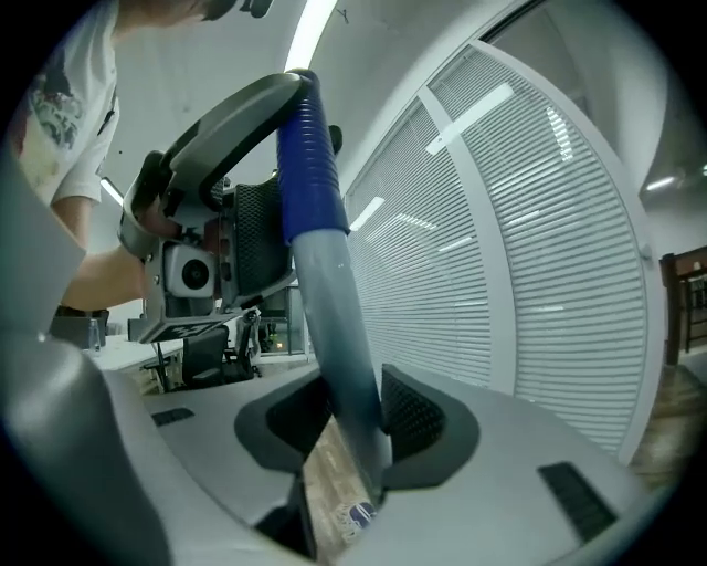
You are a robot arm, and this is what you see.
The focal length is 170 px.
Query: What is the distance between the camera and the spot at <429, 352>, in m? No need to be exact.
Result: 0.73 m.
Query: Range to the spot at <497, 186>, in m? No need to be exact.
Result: 0.44 m.
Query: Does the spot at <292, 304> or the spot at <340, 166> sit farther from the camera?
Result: The spot at <292, 304>.
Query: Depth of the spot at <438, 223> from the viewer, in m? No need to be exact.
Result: 0.71 m.
